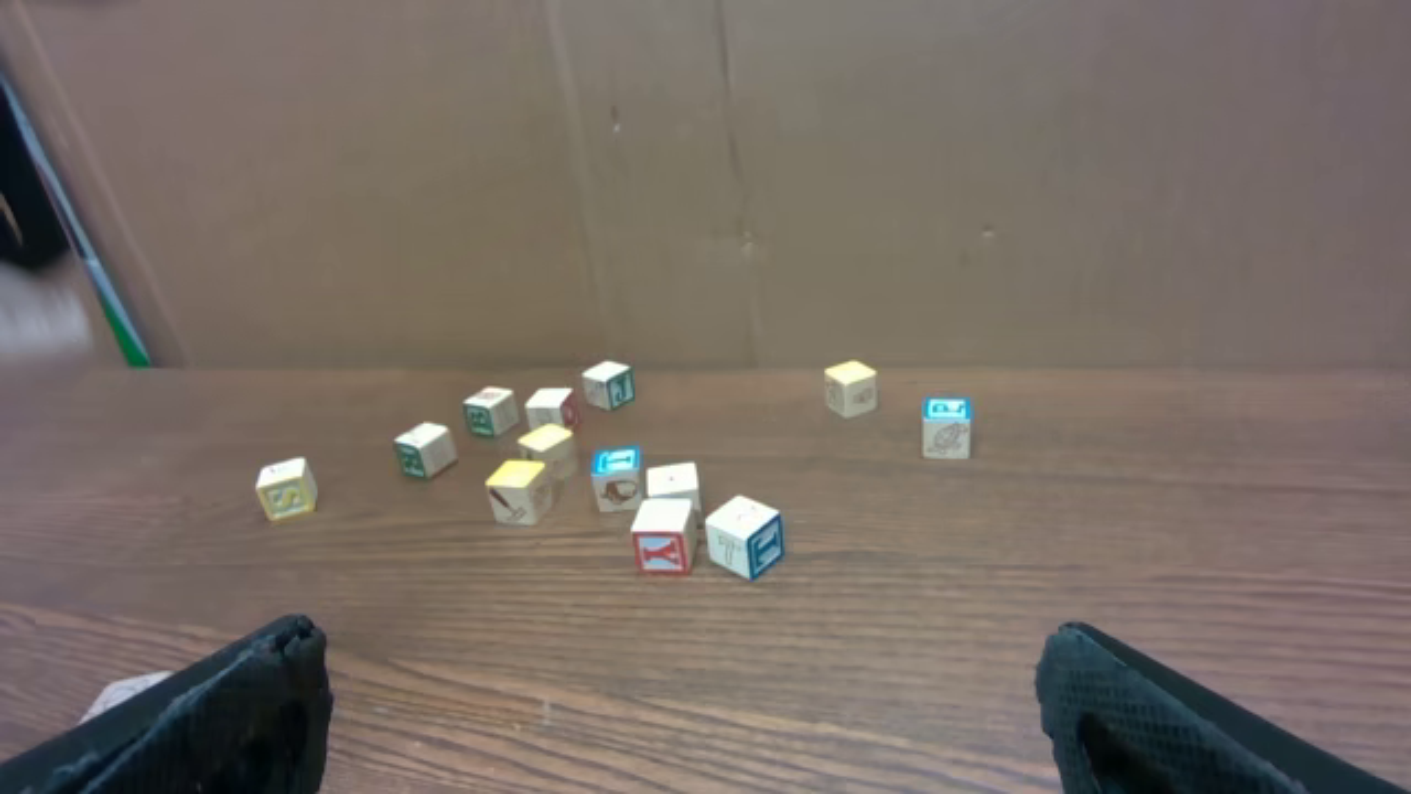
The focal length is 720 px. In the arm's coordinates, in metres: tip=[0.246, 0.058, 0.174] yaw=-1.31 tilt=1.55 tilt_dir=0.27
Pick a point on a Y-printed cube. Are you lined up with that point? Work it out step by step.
Y-printed cube: pixel (746, 521)
Where the gripper would land if it went straight down: below the image
Error right in the image ≈ 0.003 m
Error up in the image ≈ 0.249 m
Image right, in the arm's axes = (cos(yaw), sin(yaw)) = (cos(-1.31), sin(-1.31)) = (0.258, -0.966)
Image up, in the arm's axes = (-sin(yaw), cos(yaw)) = (0.966, 0.258)
Move = error right · image right + error up · image up = 0.003 · (0.258, -0.966) + 0.249 · (0.966, 0.258) = (0.241, 0.061) m
Goal = tip + move = (0.246, 0.058) + (0.241, 0.061) = (0.487, 0.119) m
Length of the move = √(0.241² + 0.061²) = 0.249 m
Lined up (within 0.02 m)? 0.249 ≥ 0.02, so no
